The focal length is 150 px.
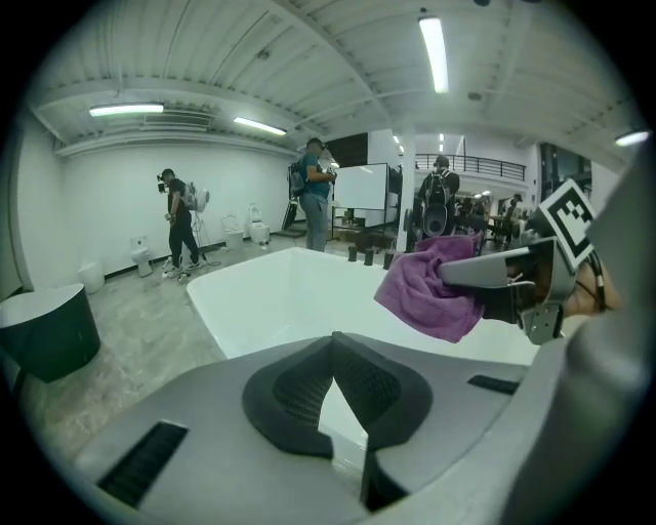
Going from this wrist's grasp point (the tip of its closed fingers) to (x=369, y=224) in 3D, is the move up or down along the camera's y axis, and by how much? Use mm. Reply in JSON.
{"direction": "up", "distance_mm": 1054}

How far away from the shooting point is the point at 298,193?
5.957 ft

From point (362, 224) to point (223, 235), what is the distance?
3.863 meters

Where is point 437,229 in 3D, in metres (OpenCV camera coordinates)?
(1.601, -0.490, 2.053)

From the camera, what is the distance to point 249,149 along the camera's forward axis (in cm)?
344.8

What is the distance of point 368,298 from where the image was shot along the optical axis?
0.807 metres

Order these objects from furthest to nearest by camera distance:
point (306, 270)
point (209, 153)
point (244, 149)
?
1. point (244, 149)
2. point (209, 153)
3. point (306, 270)

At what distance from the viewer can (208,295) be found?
640mm

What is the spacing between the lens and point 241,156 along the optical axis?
3.341 m

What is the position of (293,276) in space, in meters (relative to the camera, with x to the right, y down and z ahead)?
(-0.260, 0.103, 1.055)

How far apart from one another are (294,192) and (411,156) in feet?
8.783

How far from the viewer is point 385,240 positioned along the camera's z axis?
3.257m

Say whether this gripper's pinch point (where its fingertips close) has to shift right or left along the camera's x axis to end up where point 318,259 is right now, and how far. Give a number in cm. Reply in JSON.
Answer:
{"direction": "left", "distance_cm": 8.8}

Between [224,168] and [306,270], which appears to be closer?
[306,270]

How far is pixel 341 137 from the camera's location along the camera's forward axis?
3699 millimetres

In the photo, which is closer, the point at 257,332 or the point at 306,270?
the point at 257,332

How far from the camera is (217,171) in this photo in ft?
9.893

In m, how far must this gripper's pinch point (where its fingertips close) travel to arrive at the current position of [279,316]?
0.942

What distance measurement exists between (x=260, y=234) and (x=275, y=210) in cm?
128.8

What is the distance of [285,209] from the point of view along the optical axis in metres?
5.083

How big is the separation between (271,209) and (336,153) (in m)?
2.674

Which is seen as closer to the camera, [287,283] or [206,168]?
[287,283]

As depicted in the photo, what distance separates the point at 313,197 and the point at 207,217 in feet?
10.327

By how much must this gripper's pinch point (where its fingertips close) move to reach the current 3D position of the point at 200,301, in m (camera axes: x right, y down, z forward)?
(-0.613, 0.134, 0.470)

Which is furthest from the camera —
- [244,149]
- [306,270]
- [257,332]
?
[244,149]

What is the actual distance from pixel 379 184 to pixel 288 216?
2125 mm

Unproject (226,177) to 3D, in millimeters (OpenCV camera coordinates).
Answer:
(-2681, -2137, 3226)
